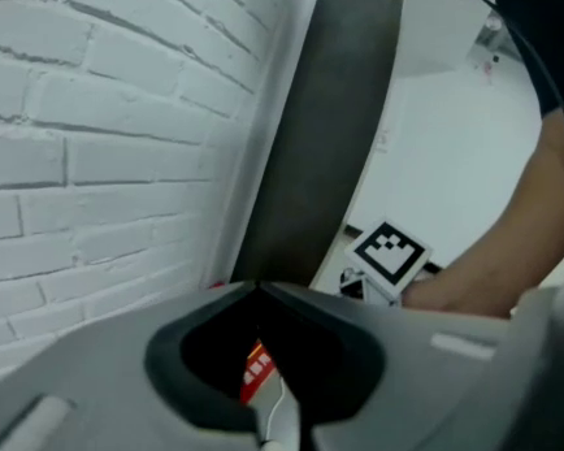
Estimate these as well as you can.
The dark panel at (337, 92) or the spot at pixel (294, 248): which one is farther away from the camera?
a) the spot at pixel (294, 248)
b) the dark panel at (337, 92)
a) the spot at pixel (294, 248)
From this vantage point, how far off is the spot at pixel (151, 26)?
a) 58mm
b) 120mm
c) 28mm
b) 120mm
how far away is the spot at pixel (390, 190) from the camera in this shot
a) 4061mm
b) 5729mm
c) 8081mm
d) 2879mm
d) 2879mm
Out of the spot at pixel (173, 120) and the spot at pixel (324, 174), which one is the farther away?
a) the spot at pixel (324, 174)
b) the spot at pixel (173, 120)
a) the spot at pixel (324, 174)
I want to know how far the spot at pixel (217, 230) is from the camera.
a) 913mm
b) 212mm
c) 440mm
d) 102mm
c) 440mm
What's the z-distance of the spot at pixel (317, 109) from the camera?
a) 180mm
b) 737mm
c) 365mm
c) 365mm
how far apart the spot at pixel (173, 120) and the dark panel at (337, 92)
a) 188mm
b) 545mm
c) 111mm
d) 320mm
d) 320mm
